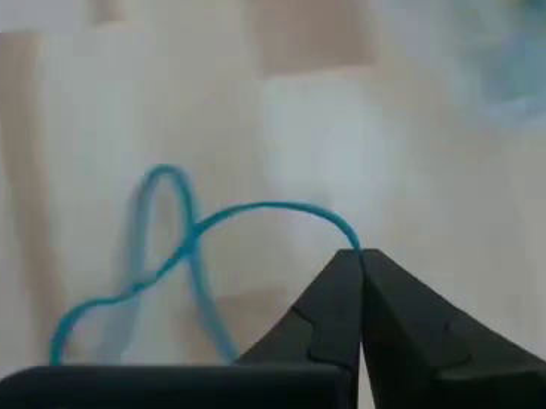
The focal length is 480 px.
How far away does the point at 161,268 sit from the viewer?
16.2cm

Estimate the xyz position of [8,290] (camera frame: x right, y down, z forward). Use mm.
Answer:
(-80, 26, 154)

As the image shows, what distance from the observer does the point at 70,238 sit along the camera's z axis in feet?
0.518

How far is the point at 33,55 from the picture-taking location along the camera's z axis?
0.160 meters

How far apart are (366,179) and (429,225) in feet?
0.098

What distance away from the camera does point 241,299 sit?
16.5 cm

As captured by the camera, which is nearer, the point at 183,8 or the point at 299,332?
the point at 299,332

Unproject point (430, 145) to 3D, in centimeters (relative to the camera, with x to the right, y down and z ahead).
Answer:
(6.1, -2.3, 18.0)

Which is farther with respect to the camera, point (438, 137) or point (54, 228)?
point (438, 137)

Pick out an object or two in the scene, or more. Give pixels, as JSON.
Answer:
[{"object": "blue-green band", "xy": [189, 241]}]

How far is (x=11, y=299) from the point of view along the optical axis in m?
0.154

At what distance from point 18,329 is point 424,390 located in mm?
134

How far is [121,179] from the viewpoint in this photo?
0.161 metres

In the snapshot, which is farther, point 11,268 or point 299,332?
point 11,268

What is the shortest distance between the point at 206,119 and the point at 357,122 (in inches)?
2.16

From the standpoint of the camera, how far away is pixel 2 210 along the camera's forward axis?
15.5 centimetres

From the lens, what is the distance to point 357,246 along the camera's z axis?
173mm

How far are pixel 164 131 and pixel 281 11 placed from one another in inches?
2.42
